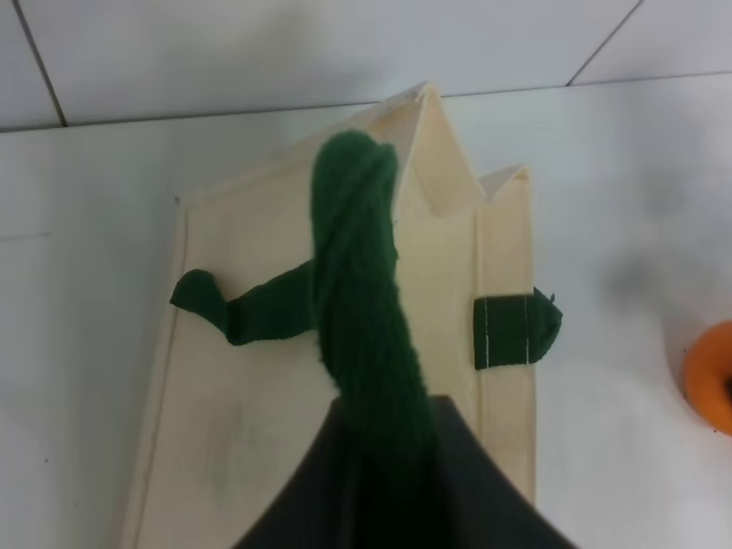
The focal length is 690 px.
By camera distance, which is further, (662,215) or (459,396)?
(662,215)

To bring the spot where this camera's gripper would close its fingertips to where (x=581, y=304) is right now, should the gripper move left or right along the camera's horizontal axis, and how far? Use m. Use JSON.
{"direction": "right", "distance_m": 0.162}

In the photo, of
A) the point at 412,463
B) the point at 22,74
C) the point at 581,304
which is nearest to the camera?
the point at 412,463

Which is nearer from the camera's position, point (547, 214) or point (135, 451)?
point (135, 451)

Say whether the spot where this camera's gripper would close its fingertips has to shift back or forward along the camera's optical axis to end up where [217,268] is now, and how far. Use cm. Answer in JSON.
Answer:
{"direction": "forward", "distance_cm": 32.3}

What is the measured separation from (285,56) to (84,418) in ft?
0.88

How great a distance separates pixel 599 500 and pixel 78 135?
45.4 cm

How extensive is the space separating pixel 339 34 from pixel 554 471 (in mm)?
341

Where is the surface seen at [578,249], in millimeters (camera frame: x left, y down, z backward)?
(-167, -23, -564)

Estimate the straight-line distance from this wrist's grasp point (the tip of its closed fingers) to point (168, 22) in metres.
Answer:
0.36

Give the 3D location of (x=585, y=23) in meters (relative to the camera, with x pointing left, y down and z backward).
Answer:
(-0.156, -0.187, -0.513)

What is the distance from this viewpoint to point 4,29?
382 millimetres

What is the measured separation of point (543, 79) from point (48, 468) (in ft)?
1.54

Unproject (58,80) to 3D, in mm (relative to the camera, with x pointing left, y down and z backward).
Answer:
(196, -124, -438)

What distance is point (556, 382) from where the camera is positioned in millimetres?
527

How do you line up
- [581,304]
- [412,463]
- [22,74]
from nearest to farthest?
[412,463] < [22,74] < [581,304]

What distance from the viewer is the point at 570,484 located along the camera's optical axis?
0.51m

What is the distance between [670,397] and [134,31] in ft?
1.52

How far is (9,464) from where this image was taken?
42.0cm

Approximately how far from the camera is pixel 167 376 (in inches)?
17.24

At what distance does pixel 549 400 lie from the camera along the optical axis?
1.712 ft

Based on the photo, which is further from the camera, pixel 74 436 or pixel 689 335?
pixel 689 335

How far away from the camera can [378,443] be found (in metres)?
0.10

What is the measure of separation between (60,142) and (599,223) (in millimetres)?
417

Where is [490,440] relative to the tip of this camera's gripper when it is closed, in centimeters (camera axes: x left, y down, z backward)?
(-7.6, 8.0, -34.8)

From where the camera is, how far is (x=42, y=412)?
1.420 ft

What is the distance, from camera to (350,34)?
18.14 inches
